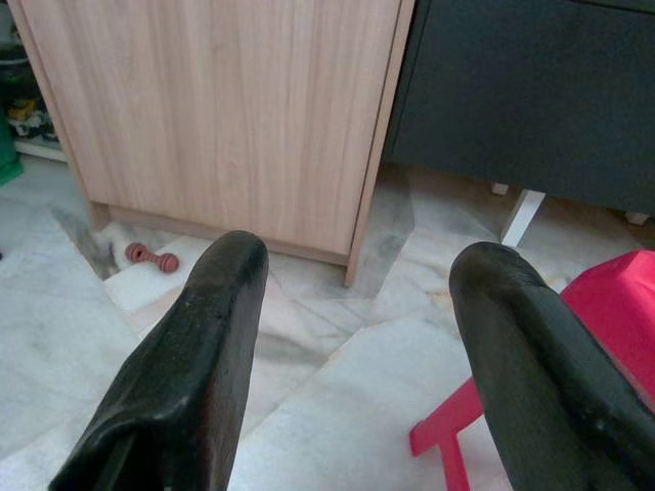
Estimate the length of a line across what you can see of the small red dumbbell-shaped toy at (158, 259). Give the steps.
Physical size: about 11.3 cm
Edges: (126, 249), (179, 266)
Apparent size = sqrt((179 - 126)^2 + (266 - 249)^2) = 56 px
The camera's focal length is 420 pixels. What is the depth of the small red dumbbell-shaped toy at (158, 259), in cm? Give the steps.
Depth = focal length * physical size / apparent size = 420 * 11.3 / 56 = 84.8 cm
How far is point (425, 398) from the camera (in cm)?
69.8
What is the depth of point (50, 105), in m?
0.693
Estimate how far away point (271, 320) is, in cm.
77.6
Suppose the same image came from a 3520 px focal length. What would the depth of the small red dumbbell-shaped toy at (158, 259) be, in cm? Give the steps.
Depth = focal length * physical size / apparent size = 3520 * 11.3 / 56 = 710.3 cm
